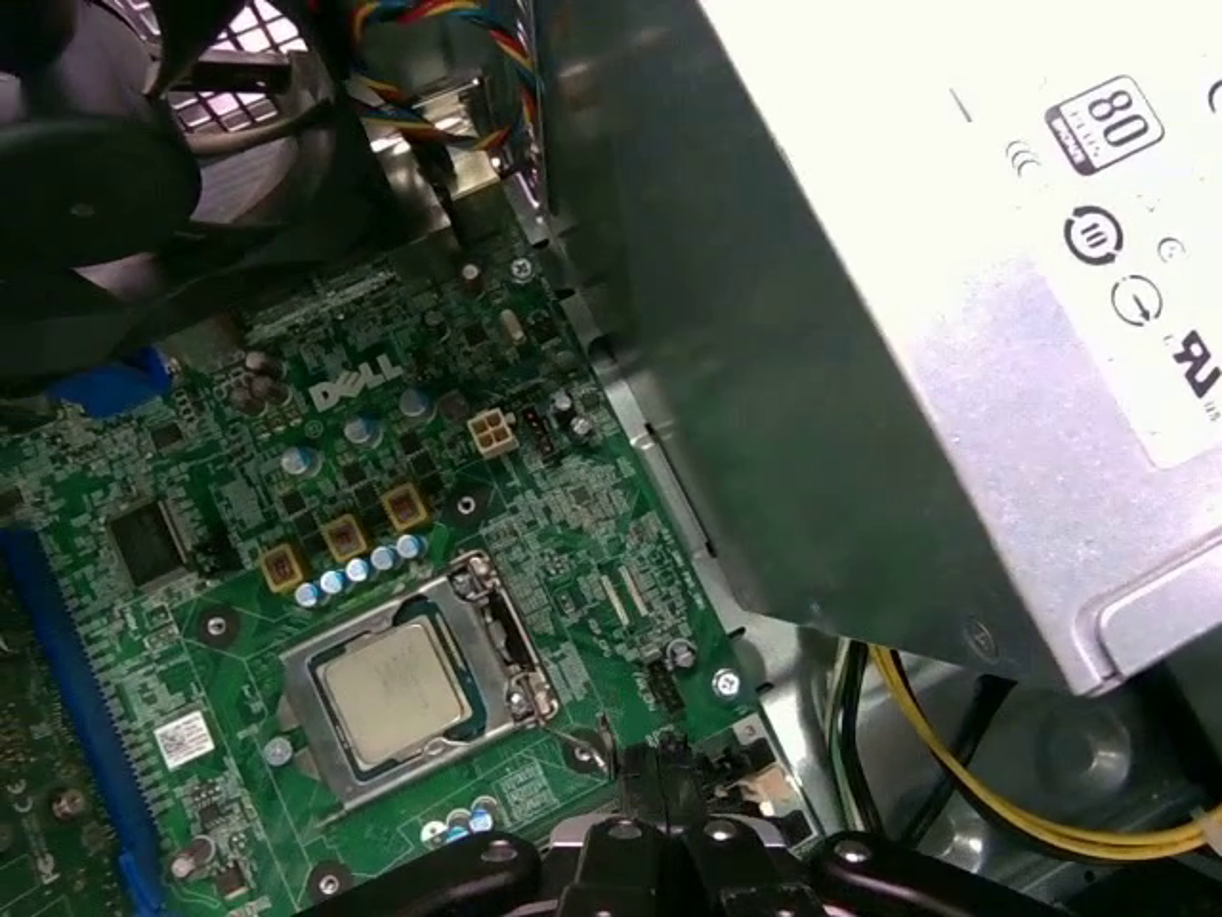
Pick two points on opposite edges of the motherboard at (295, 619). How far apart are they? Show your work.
Actual span ≈ 16.3 cm
Edges: (79, 724), (636, 456)
Span in pixels = √((636 − 79)² + (724 − 456)²) = 618 px
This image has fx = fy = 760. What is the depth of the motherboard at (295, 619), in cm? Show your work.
Depth = focal length × actual span / span in pixels = 760 × 16.3 / 618 = 20.0 cm
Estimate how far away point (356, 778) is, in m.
0.199
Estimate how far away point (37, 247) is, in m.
0.125
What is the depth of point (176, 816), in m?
0.199
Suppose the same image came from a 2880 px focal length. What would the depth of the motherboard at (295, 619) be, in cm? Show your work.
Depth = focal length × actual span / span in pixels = 2880 × 16.3 / 618 = 76.0 cm
